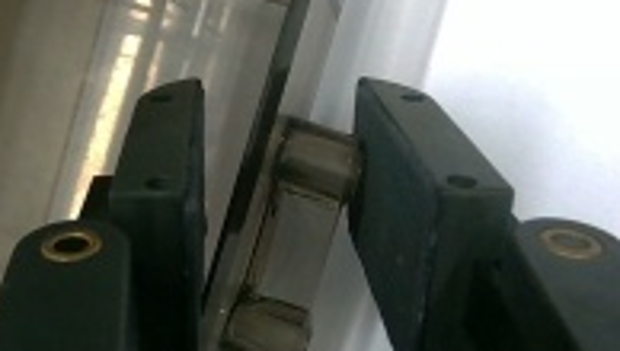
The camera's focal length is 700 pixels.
<question>Need to know the nearer one: the point at column 608, row 65 or the point at column 177, row 336. Reply in plain English.</question>
<answer>The point at column 177, row 336, I think.</answer>
<question>Compute the depth of the point at column 375, row 205 in camera coordinates. A rough figure will do. Reply in plain English.</question>
<answer>Looks like 9 centimetres.</answer>
<question>Does the point at column 583, row 189 appear closer to the camera than the point at column 465, row 253 in this picture?</question>
<answer>Nope</answer>
<question>What's the distance to the point at column 167, row 78 from the camera position? A rough figure will do. Reply in plain English.</question>
<answer>Approximately 12 centimetres.</answer>
<question>If I drew a straight line from the point at column 608, row 65 to the point at column 177, row 336, how long would it be? A rough figure will do. Reply in plain English.</question>
<answer>Looks like 8 centimetres.</answer>
<question>What's the distance to the point at column 349, row 148 from the camera position? A rough figure will do. Reply in plain English.</question>
<answer>The depth is 10 centimetres.</answer>
